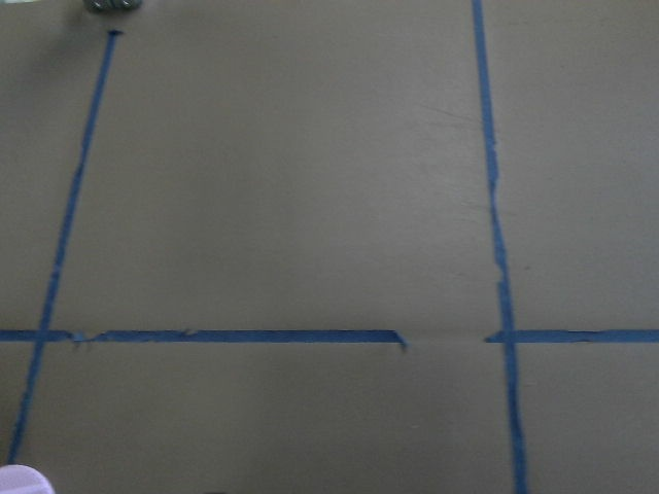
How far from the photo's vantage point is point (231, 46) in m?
0.494

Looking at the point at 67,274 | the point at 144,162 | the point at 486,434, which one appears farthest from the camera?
the point at 144,162

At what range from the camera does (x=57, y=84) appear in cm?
49.4

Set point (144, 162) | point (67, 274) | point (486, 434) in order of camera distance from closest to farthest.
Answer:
point (486, 434), point (67, 274), point (144, 162)

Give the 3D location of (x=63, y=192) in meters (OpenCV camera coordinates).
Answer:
(-0.254, -0.050, 0.452)

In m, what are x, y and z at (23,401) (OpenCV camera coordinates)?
(-0.254, 0.129, 0.391)

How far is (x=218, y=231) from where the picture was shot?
0.429 meters

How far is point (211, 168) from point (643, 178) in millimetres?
388

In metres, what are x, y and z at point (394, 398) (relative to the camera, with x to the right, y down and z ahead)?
(0.050, 0.120, 0.372)

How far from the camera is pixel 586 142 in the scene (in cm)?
43.1

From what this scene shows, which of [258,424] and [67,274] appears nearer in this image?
[258,424]

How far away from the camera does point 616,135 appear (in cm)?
43.1

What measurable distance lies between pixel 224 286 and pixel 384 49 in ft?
0.928

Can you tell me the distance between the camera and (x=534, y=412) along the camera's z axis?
1.188 feet

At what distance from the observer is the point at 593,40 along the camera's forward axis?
0.466 metres

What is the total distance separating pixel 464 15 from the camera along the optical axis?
486mm

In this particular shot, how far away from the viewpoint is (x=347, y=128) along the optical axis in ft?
1.488

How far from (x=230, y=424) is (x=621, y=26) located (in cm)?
52.2

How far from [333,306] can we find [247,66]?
10.37 inches

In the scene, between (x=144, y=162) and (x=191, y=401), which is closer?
(x=191, y=401)

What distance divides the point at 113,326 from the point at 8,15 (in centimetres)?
39.2

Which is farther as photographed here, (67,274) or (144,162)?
(144,162)

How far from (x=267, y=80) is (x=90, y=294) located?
0.262 meters
